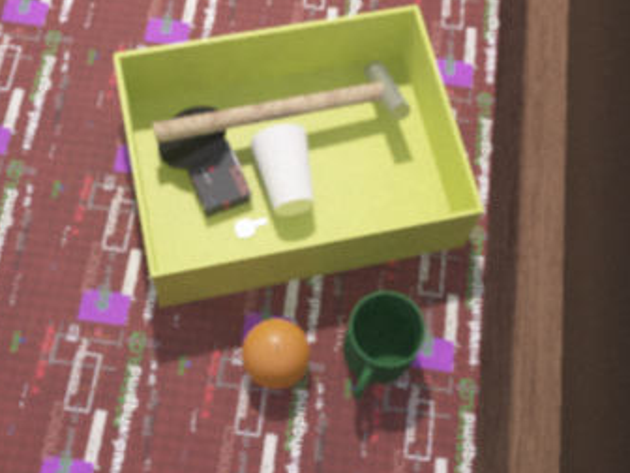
The distance from the camera to the cup located at x=285, y=167 is 1.2 m.
Judging by eye, the box located at x=220, y=183 is 1.3 m from the camera.
Between point x=225, y=192 and the cup located at x=285, y=167, the distance is 0.1 m.
